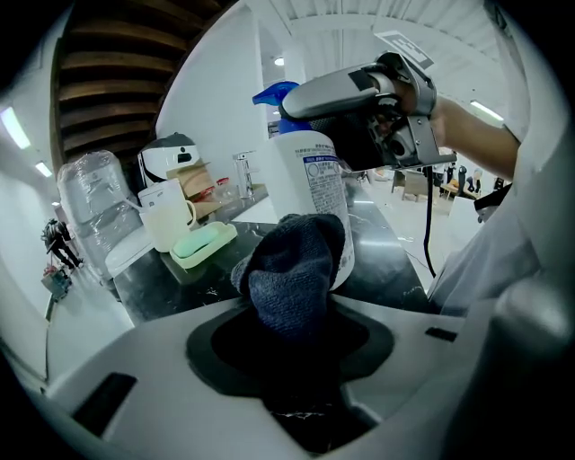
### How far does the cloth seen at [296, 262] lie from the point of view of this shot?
83 millimeters

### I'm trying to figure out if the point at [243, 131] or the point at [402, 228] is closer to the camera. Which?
the point at [243, 131]

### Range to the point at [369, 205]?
356 millimeters

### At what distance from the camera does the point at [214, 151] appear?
1162 millimeters

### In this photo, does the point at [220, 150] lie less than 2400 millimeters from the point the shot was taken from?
yes

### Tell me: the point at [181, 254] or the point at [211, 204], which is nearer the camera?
the point at [181, 254]

